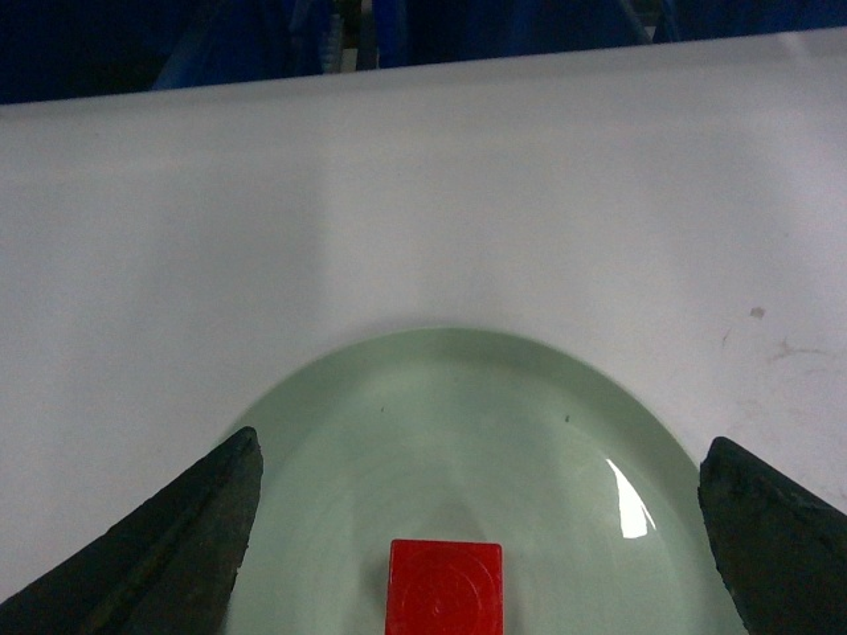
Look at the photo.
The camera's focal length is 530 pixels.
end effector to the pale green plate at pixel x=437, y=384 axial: 3.6 inches
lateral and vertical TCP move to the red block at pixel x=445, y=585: left by 0.2 inches, down by 2.7 inches
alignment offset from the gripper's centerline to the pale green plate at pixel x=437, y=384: left by 0.3 inches, down by 2.0 inches
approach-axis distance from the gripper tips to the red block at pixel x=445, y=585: 0.7 inches
